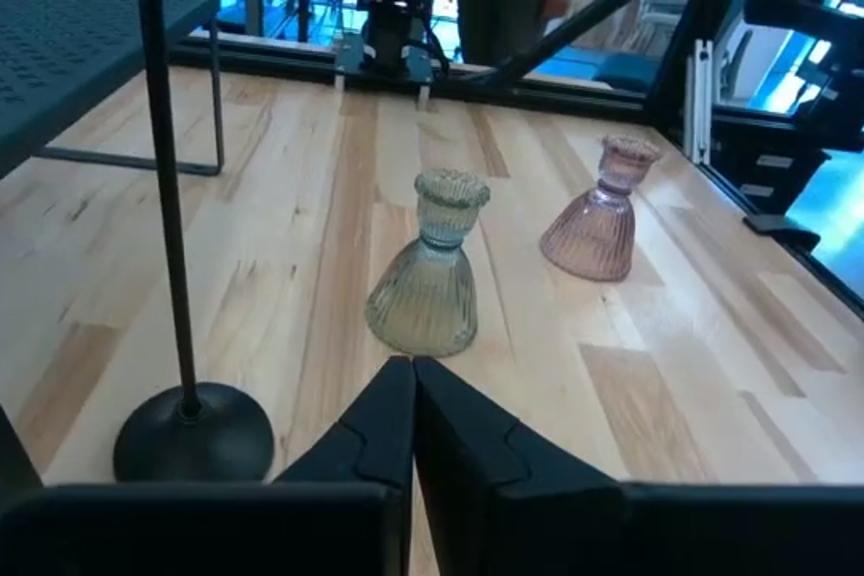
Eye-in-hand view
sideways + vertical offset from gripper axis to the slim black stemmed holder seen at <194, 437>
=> Left 3.4 in; down 3.2 in.
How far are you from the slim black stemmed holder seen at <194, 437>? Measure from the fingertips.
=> 6.0 in.
